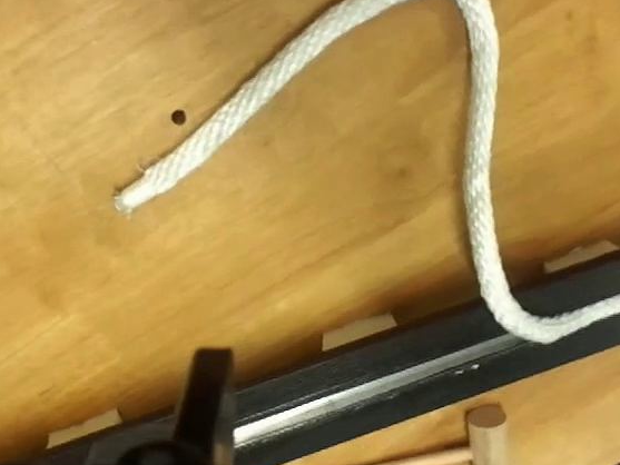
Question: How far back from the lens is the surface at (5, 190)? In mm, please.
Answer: About 509 millimeters from the camera.

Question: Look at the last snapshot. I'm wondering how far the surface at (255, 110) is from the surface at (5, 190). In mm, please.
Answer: I get 163 millimeters.

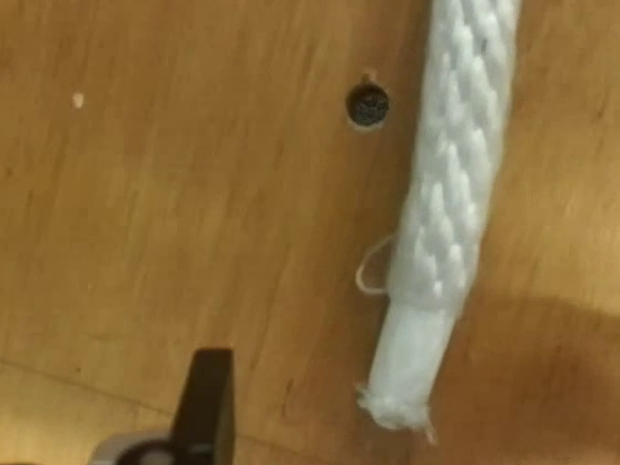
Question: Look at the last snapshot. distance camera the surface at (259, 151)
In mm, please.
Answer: 182 millimeters.

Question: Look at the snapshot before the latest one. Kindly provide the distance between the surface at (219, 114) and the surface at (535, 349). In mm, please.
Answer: My estimate is 262 millimeters.

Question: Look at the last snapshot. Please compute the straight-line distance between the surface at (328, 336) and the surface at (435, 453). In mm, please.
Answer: roughly 36 millimeters

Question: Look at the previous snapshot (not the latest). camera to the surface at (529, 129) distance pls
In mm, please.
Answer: 552 millimeters.

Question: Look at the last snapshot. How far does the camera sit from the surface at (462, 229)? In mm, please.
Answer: It's 168 millimeters away.

